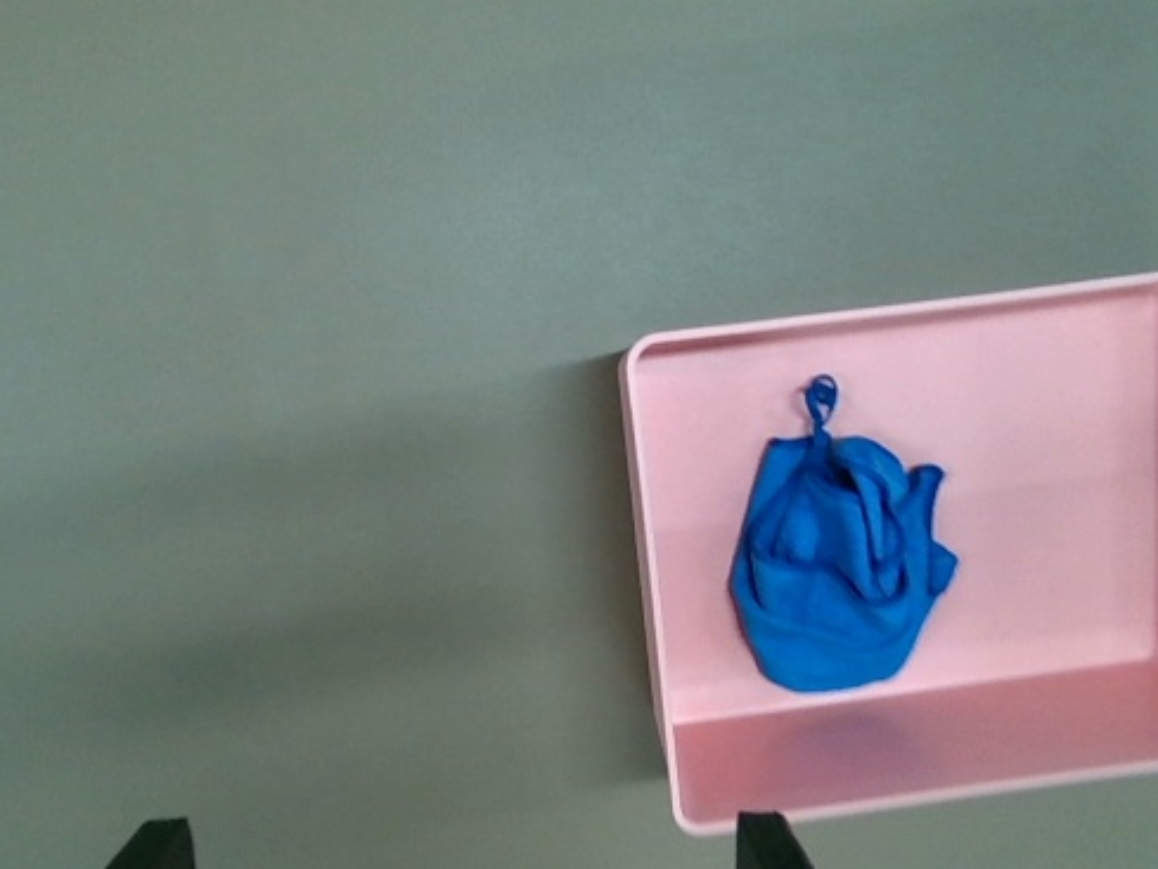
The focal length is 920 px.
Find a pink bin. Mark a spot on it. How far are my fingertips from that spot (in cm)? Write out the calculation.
Where the fingertips would meet: pixel (466, 832), depth ≈ 16.4 cm
Pink bin: pixel (1097, 417), depth ≈ 50.6 cm
Ahead = object depth - fingertip depth = 50.6 - 16.4 = 34.2 cm
Right of the fingertips ≈ 32.9 cm
Down from the fingertips ≈ -10.5 cm
Total distance = √(ahead² + right² + down²) = √(34.2² + 32.9² + (-10.5)²) = 48.6 cm
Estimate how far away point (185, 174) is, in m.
0.465
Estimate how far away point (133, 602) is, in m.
0.508
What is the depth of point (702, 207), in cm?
47.5
